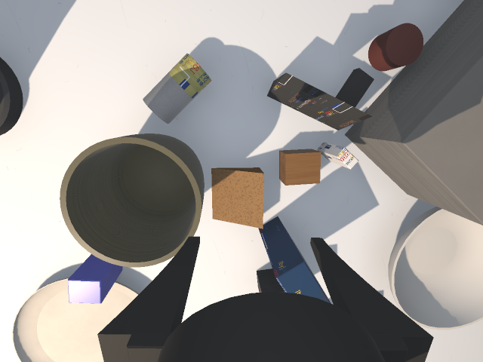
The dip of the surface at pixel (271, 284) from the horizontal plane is 90 degrees.
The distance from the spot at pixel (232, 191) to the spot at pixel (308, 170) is 8 cm.
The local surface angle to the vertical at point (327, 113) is 17 degrees.
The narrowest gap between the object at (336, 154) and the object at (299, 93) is 2 cm.
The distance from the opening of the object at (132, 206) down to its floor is 10 cm.
